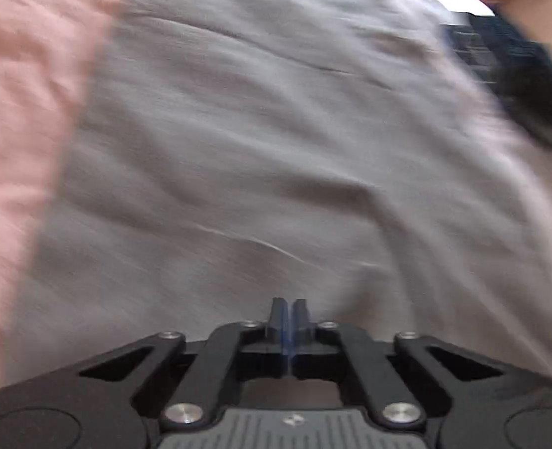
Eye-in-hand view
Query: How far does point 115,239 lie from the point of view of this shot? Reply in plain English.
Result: The depth of point 115,239 is 0.17 meters.
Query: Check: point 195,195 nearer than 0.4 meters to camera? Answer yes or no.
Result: Yes.
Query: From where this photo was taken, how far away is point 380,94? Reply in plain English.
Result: The z-distance from the camera to point 380,94 is 0.37 meters.
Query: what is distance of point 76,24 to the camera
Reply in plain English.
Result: The distance from the camera to point 76,24 is 0.25 meters.
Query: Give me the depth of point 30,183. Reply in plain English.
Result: The distance from the camera to point 30,183 is 0.17 meters.
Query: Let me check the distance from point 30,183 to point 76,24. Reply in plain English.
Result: The real-world distance between point 30,183 and point 76,24 is approximately 0.17 meters.
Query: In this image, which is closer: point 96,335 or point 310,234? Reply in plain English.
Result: Between point 96,335 and point 310,234, the one more in the foreground is point 96,335.
